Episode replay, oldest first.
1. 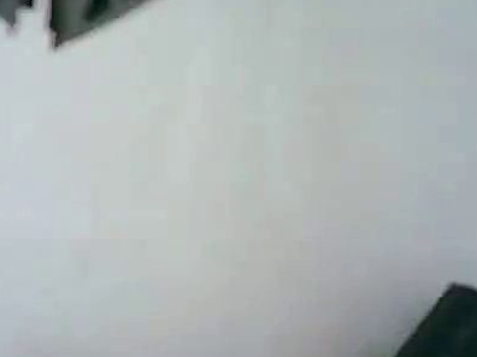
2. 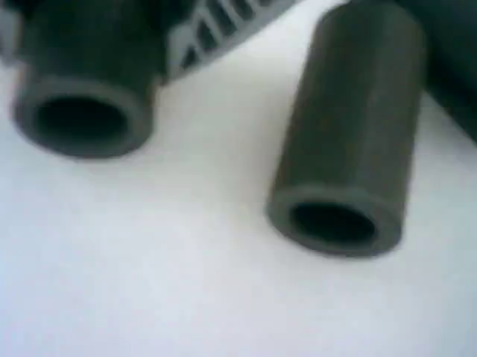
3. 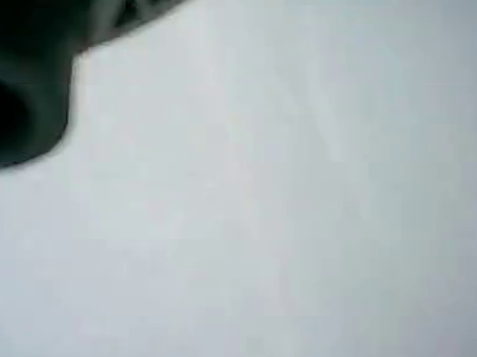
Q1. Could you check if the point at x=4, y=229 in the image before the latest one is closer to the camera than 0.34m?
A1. Yes

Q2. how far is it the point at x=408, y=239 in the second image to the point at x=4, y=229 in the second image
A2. Approximately 0.177m

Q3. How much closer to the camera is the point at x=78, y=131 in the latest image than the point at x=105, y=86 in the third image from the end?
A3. 0.040m

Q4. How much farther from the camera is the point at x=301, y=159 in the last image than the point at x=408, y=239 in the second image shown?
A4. 0.059m

